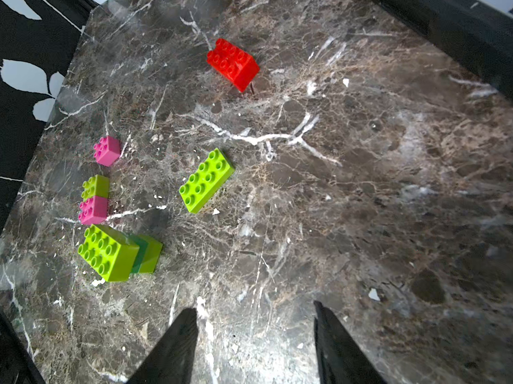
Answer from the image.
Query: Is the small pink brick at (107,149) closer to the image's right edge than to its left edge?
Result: no
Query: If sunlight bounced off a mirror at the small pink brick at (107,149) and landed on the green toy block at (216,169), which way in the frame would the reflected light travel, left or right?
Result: right
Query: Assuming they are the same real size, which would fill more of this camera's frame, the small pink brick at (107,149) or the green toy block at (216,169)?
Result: the green toy block
